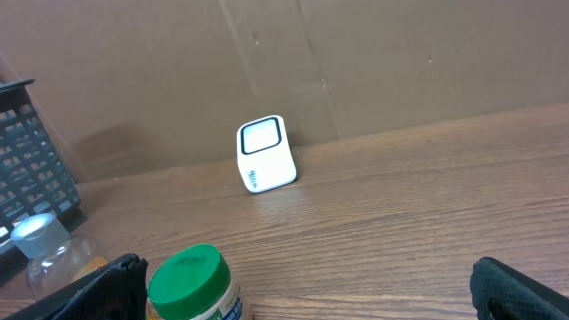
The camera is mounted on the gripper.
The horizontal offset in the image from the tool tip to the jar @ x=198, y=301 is 95 millimeters left.
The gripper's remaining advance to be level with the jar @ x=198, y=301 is 111 millimeters.
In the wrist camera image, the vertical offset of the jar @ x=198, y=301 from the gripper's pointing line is 142 millimeters down.
